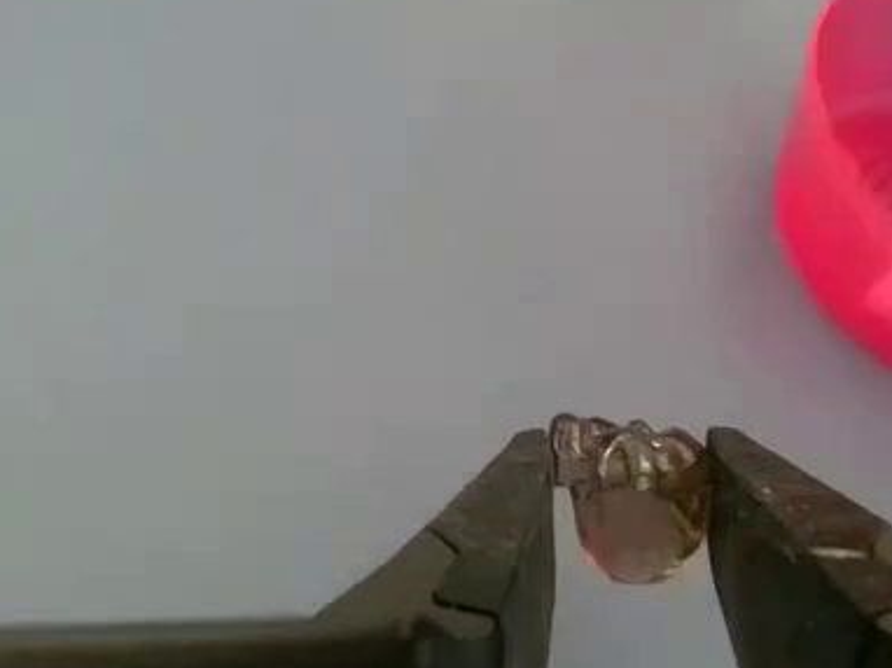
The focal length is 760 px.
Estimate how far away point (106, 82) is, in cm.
19.3
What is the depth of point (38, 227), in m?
0.173
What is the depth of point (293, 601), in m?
0.145
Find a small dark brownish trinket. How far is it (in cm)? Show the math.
Pixel: (624, 510)
Opposite edges: (630, 421), (630, 582)
Apparent span = 582 − 421 = 161 px
True span ≈ 2.0 cm
Depth = focal length × true span ÷ apparent span = 760 × 2.0 ÷ 161 = 9.4 cm
